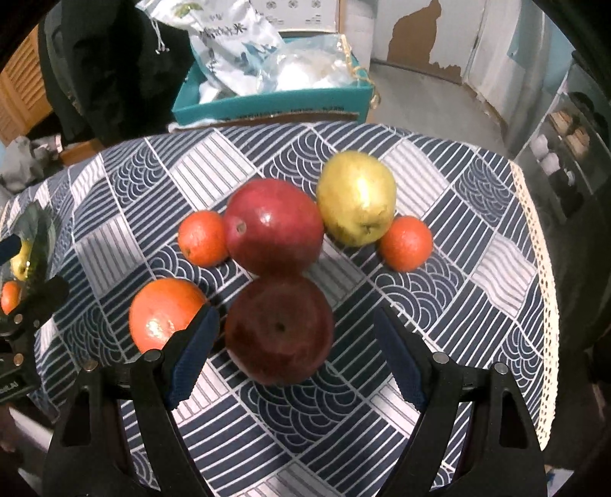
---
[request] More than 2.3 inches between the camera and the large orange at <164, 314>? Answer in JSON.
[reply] {"answer": true}
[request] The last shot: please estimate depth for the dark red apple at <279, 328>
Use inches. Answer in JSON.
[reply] {"answer_in": 4.8}
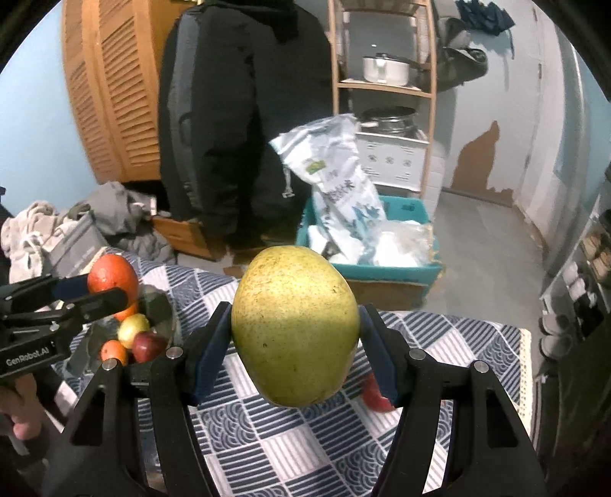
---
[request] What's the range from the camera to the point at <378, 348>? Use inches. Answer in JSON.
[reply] {"answer_in": 3.3}
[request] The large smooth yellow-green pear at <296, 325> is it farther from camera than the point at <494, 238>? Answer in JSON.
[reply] {"answer": false}
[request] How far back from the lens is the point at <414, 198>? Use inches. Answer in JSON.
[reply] {"answer_in": 25.2}
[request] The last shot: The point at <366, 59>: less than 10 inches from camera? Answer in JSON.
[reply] {"answer": false}
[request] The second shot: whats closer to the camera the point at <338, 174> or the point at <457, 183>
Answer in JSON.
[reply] {"answer": "point at <338, 174>"}
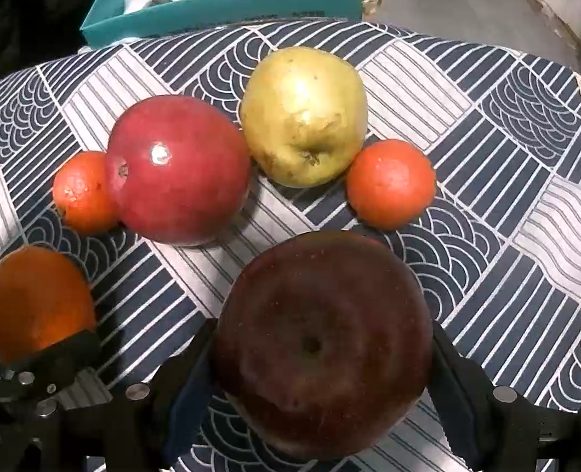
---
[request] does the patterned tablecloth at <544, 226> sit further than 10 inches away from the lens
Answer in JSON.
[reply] {"answer": false}
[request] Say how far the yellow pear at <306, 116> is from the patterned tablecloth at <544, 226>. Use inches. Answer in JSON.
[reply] {"answer_in": 6.2}
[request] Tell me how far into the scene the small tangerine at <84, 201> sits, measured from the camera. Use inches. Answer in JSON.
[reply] {"answer_in": 6.0}
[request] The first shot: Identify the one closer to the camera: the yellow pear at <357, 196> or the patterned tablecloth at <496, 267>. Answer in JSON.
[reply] {"answer": "yellow pear"}
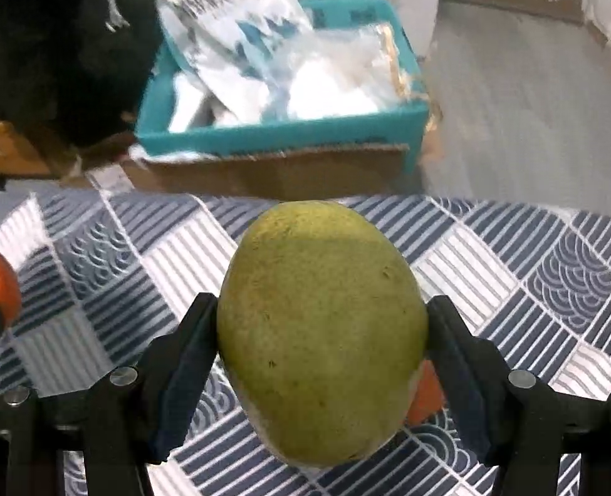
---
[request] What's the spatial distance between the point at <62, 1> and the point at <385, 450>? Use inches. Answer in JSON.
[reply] {"answer_in": 26.7}
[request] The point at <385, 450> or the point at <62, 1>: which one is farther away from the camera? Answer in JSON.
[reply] {"answer": "point at <62, 1>"}
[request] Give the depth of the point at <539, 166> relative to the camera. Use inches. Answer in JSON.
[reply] {"answer_in": 31.4}
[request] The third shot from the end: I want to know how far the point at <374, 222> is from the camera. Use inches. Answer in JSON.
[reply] {"answer_in": 22.8}
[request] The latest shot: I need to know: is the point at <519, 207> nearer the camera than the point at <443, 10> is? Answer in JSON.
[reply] {"answer": true}
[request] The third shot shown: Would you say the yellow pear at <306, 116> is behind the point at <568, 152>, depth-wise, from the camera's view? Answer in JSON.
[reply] {"answer": false}
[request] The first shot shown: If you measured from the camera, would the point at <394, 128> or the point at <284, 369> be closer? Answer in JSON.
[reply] {"answer": "point at <284, 369>"}
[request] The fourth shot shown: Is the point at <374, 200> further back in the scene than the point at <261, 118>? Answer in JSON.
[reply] {"answer": false}
